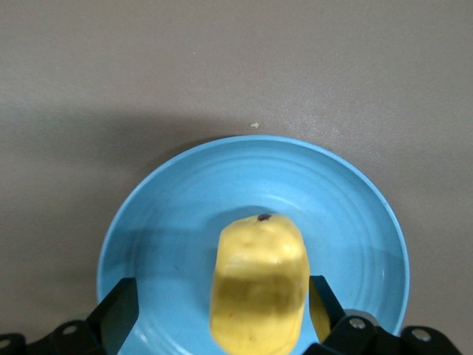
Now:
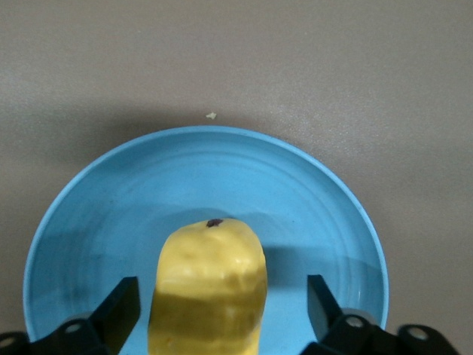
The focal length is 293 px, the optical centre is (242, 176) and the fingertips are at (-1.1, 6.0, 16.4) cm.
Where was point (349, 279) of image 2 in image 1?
[373, 266]
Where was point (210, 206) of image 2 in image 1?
[254, 204]
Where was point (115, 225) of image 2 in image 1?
[171, 220]
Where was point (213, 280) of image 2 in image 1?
[269, 265]
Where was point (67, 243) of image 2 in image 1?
[132, 235]
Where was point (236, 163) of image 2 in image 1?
[277, 166]
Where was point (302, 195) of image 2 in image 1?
[333, 194]
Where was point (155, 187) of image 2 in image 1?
[206, 187]
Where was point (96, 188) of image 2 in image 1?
[158, 189]
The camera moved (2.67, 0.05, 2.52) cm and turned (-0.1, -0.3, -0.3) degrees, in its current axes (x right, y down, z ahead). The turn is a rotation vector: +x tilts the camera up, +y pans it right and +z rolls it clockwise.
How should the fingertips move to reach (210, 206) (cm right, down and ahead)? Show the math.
Same point in image 1: (254, 204)
Lens distortion: small
Corrected for the turn = (254, 204) rotated by (0.1, 0.3, 0.3) degrees = (255, 204)
Shift in x = 255 - 210 = 45 px
Pixels from centre = 255 - 242 = 13 px
Depth = (focal length * move right - pixels from centre * move ahead) / shift = (293 * 2.67 - 13 * 2.52) / 45 = (782.31 - 32.76) / 45 = 749.55 / 45 = 16.7 cm
Right of the camera = (x - centre x) * depth / focal length = (210 - 242) * 16.7 / 293 = -1.8 cm
Down from the camera = (y - centre y) * depth / focal length = (206 - 176) * 16.7 / 293 = 1.7 cm
Offset = (right, down, depth) - fingertips = (-1.8, 1.7, 16.7) - (-1.1, 6.0, 16.4) = (-0.7, -4.3, 0.3) cm
Between the fingers? no
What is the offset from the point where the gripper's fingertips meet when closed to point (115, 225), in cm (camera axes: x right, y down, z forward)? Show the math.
Same point in image 1: (171, 220)
Lens distortion: small
Corrected for the turn = (171, 220) rotated by (0.1, 0.3, 0.3) degrees = (172, 219)
Shift in x = 172 - 115 = 57 px
Pixels from centre = 172 - 242 = -70 px
Depth = (focal length * move right - pixels from centre * move ahead) / shift = (293 * 2.67 - (-70) * 2.52) / 57 = (782.31 - (-176.4)) / 57 = 958.71 / 57 = 16.8 cm
Right of the camera = (x - centre x) * depth / focal length = (115 - 242) * 16.8 / 293 = -7.3 cm
Down from the camera = (y - centre y) * depth / focal length = (225 - 176) * 16.8 / 293 = 2.8 cm
Offset = (right, down, depth) - fingertips = (-7.3, 2.8, 16.8) - (-1.1, 6.0, 16.4) = (-6.2, -3.2, 0.4) cm
Between the fingers? no
